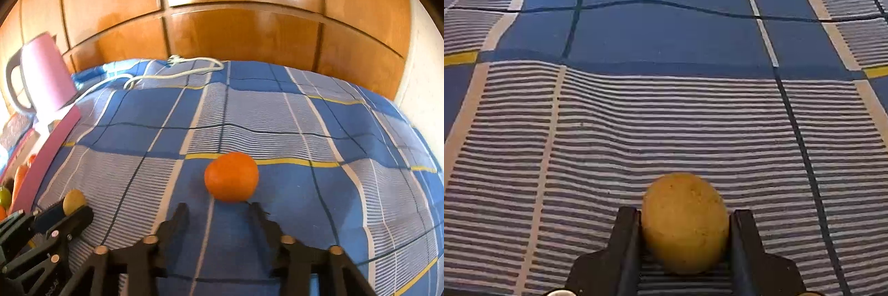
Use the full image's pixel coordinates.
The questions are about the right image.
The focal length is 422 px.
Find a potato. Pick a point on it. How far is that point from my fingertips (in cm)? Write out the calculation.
Where the fingertips would meet: at (681, 220), depth ~ 13.1 cm
Potato: at (686, 230), depth ~ 10.5 cm
Forward = object depth - fingertip depth = 10.5 - 13.1 = -2.6 cm
Right of the fingertips ~ 0.1 cm
Down from the fingertips ~ -0.4 cm
Total distance = sqrt(forward**2 + right**2 + down**2) = sqrt((-2.6)**2 + 0.1**2 + (-0.4)**2) = 2.6 cm
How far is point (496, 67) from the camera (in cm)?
17.4
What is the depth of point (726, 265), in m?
0.116
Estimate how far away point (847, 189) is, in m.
0.139
